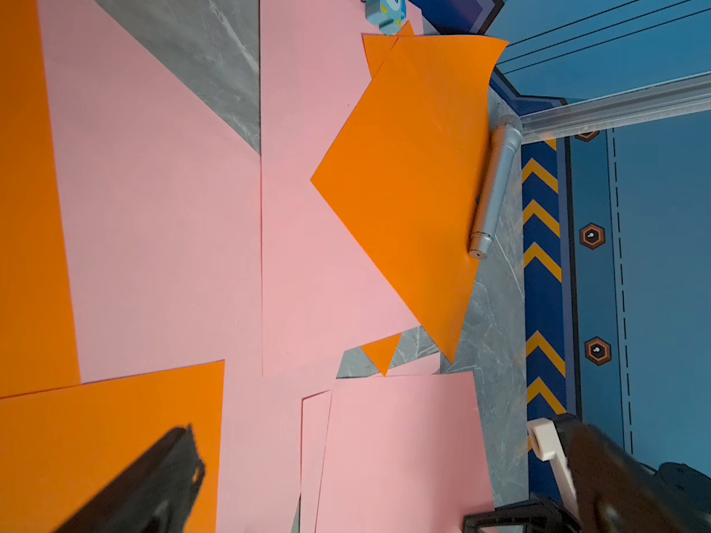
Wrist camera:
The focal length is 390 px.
The lateral move that lines the hand up with the orange paper at (399, 172) is 0.6in right.
Along the tool axis, the pink paper at (404, 482) sits beyond the tool tip by 6.9in.
The forward distance from the fingertips along the gripper's pointing direction to the orange paper at (399, 172) is 13.0in.
